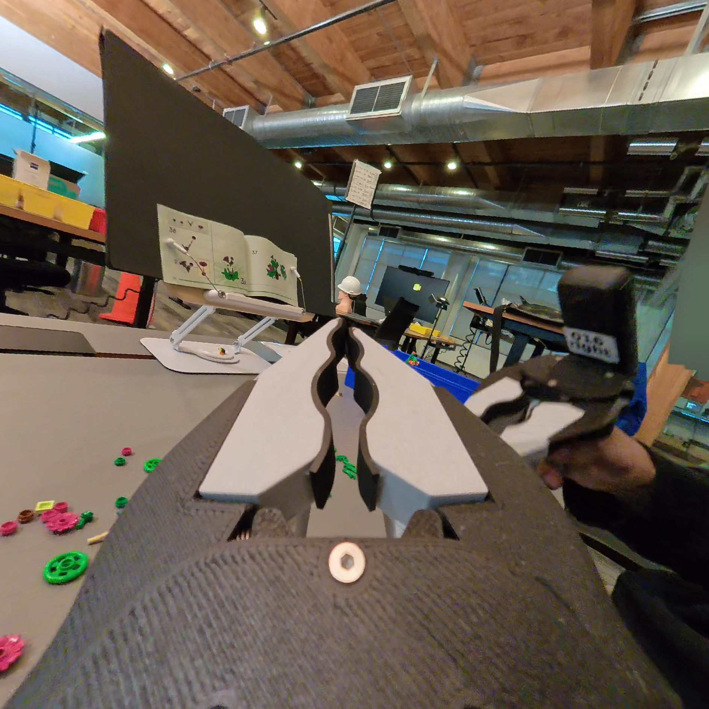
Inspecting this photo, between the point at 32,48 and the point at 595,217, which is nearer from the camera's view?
the point at 595,217

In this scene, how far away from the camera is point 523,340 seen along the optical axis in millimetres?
1761

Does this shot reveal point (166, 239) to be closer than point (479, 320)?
Yes

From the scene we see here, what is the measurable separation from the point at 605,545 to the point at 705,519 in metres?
0.24

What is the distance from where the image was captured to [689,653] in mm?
200

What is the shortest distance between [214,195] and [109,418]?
0.34m

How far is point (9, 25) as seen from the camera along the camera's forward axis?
166.62 inches

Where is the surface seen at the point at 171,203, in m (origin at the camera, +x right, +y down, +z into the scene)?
(-0.247, -0.203, 0.407)

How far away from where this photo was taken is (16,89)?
467.6 cm

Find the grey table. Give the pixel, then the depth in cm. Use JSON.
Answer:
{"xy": [68, 405], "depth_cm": 31.0}

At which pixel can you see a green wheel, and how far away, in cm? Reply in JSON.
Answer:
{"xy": [65, 567], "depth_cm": 16.9}

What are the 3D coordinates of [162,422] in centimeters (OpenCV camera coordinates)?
(-21.3, 7.6, 33.5)

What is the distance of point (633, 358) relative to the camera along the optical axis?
0.794 ft

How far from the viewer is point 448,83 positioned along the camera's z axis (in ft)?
9.59

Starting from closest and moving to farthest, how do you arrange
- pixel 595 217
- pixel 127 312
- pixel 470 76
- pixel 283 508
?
pixel 283 508 → pixel 127 312 → pixel 470 76 → pixel 595 217

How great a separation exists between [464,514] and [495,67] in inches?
167.33

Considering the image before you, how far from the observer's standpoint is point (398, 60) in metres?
3.29

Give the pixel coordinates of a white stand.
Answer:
(209,346)

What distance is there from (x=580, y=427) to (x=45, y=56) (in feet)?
25.79

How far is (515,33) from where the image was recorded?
2637 mm
